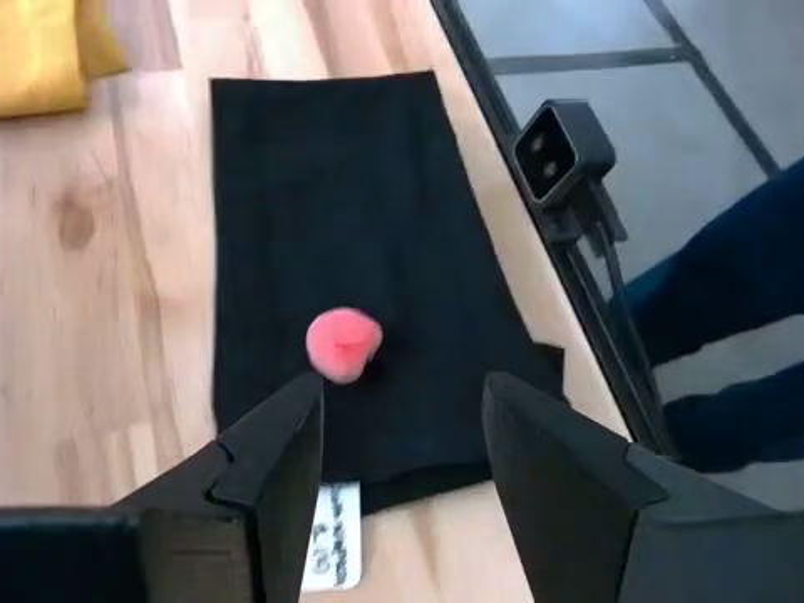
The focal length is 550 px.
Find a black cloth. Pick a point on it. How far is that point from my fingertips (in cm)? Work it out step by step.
Where the fingertips would meet: at (413, 401), depth ≈ 11.0 cm
Black cloth: at (347, 211), depth ≈ 29.9 cm
Forward = object depth - fingertip depth = 29.9 - 11.0 = 18.9 cm
Right of the fingertips ≈ -1.9 cm
Down from the fingertips ≈ -7.1 cm
Total distance = sqrt(forward^2 + right^2 + down^2) = sqrt(18.9^2 + (-1.9)^2 + (-7.1)^2) = 20.3 cm
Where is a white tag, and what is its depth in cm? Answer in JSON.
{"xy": [332, 566], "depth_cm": 23.0}
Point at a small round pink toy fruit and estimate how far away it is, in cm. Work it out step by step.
Location: (344, 340)
Edges: (311, 323), (367, 360)
Apparent size = sqrt((367 - 311)^2 + (360 - 323)^2) = 67 px
Real size ≈ 3.1 cm
Distance from the camera = focal length * real size / apparent size = 550 * 3.1 / 67 = 25.4 cm
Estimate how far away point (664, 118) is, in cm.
171.7
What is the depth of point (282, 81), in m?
0.325
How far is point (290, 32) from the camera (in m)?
0.362
